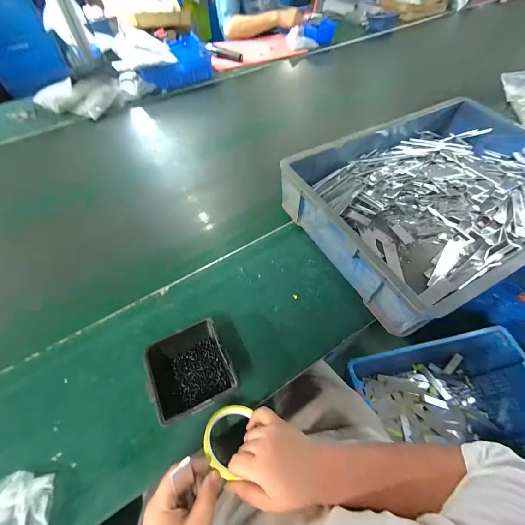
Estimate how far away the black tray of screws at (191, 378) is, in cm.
43.7
